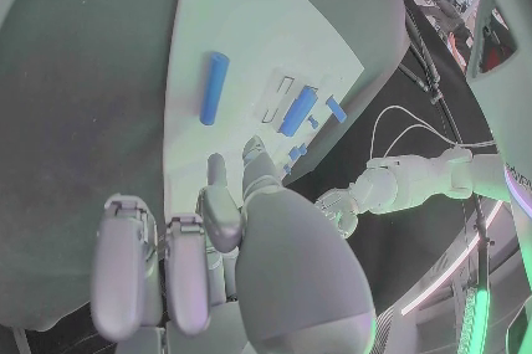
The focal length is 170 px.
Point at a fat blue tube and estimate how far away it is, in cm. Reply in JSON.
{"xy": [218, 70], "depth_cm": 9.8}
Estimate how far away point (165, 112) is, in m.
0.115
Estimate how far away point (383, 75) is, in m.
0.399
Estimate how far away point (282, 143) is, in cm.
30.4
